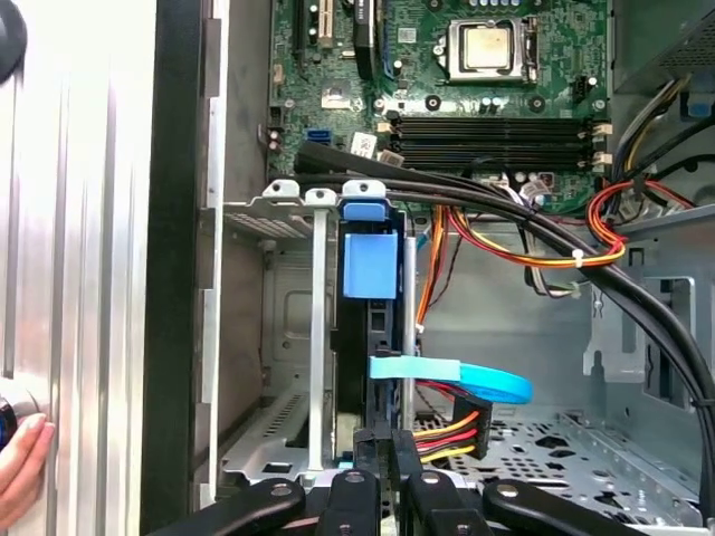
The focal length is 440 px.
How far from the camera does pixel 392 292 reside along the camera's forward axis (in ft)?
0.592

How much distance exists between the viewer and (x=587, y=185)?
31.8 cm

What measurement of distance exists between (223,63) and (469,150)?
0.194 meters

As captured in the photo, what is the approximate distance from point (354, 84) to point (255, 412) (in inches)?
9.76

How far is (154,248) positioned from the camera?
0.168m

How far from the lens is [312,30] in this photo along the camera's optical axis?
0.322 m

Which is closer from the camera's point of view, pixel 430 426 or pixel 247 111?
pixel 247 111

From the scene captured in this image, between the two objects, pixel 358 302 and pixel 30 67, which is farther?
pixel 30 67

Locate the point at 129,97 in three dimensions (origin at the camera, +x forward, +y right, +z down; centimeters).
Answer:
(34.8, -18.2, -13.9)

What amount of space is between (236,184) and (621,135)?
28.0 centimetres

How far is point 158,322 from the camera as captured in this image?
0.167 metres

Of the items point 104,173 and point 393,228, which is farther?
point 104,173

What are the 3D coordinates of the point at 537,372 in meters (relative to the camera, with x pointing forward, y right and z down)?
(0.332, 0.136, 0.075)

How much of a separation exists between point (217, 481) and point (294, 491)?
0.273 feet

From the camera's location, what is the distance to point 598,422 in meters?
0.319

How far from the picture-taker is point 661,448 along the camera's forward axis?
0.256 m

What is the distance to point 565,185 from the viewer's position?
31.9 cm

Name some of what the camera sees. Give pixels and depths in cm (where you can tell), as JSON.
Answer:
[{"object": "disk", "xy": [369, 336], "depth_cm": 18.5}, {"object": "blue flat cable", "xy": [469, 381]}]
